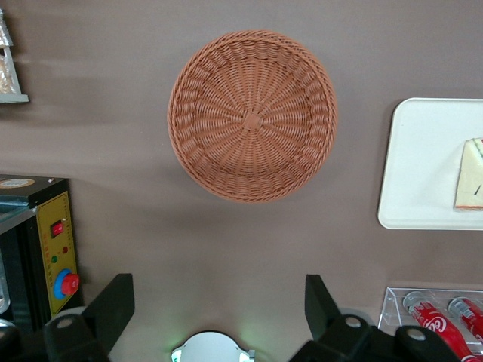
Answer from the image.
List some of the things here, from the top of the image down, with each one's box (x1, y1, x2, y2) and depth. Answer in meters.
round wicker basket: [168, 30, 337, 203]; 0.542 m
white rectangular tray: [378, 98, 483, 230]; 0.565 m
black yellow machine: [0, 174, 83, 332]; 0.518 m
clear plastic container: [378, 287, 483, 355]; 0.681 m
red Coca-Cola bottle: [403, 291, 479, 362]; 0.620 m

